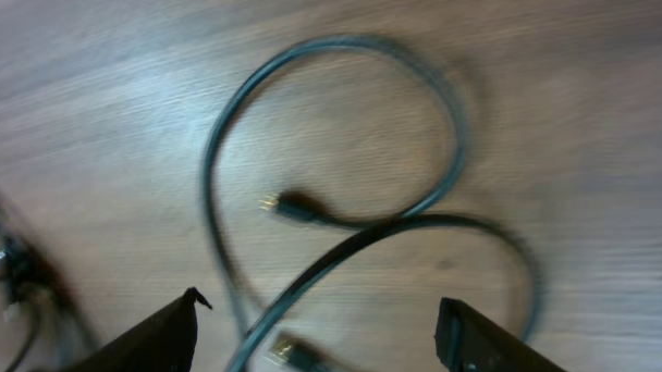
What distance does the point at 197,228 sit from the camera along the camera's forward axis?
0.725 ft

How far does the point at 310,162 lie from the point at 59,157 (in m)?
0.185

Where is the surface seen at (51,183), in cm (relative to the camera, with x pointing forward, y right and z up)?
(24.8, -20.2, 0.2)

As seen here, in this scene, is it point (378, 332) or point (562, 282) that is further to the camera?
point (378, 332)

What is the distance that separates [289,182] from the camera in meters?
0.195

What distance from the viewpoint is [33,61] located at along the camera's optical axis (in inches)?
8.80

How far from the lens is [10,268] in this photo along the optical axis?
11.33 inches

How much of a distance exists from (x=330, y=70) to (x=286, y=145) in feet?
0.148

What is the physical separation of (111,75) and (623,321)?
30.2cm

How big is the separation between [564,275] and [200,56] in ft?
0.704

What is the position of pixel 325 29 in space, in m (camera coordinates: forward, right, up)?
(0.168, -0.003, 0.075)

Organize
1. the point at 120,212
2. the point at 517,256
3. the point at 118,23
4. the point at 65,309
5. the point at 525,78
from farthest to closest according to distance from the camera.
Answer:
the point at 65,309, the point at 120,212, the point at 118,23, the point at 517,256, the point at 525,78

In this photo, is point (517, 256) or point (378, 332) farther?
point (378, 332)

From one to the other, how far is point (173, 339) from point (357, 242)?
124mm

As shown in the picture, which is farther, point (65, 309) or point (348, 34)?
point (65, 309)

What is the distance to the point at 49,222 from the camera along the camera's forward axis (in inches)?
10.19

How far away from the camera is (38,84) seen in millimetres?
227

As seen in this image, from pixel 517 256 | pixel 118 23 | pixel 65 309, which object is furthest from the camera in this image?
pixel 65 309

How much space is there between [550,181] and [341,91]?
0.104 meters

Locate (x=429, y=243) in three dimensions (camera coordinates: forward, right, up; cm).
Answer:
(18.2, 5.0, -2.9)

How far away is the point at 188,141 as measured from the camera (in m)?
0.206

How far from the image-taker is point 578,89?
0.482 feet

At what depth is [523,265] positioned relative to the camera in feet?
0.564
